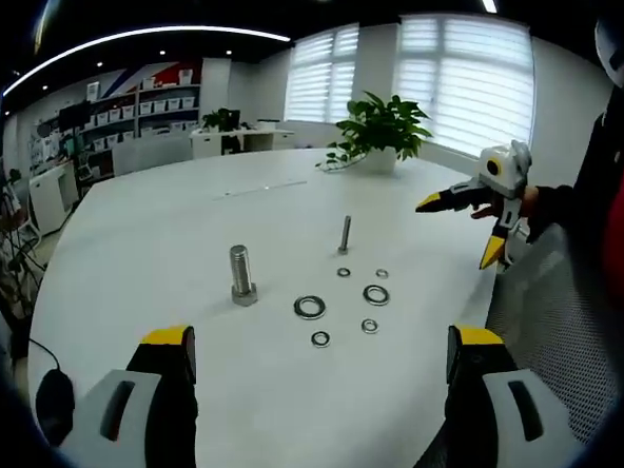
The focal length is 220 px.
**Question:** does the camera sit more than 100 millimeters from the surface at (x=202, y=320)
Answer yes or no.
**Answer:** Yes.

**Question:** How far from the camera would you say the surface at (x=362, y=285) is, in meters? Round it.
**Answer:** 0.29 meters.

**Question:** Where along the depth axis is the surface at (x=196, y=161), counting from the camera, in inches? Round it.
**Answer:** 37 inches.

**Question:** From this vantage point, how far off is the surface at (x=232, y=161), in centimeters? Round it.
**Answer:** 95 centimeters.

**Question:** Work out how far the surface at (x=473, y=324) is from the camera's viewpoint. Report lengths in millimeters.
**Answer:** 223 millimeters.

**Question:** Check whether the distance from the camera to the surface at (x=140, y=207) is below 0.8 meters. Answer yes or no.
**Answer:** Yes.

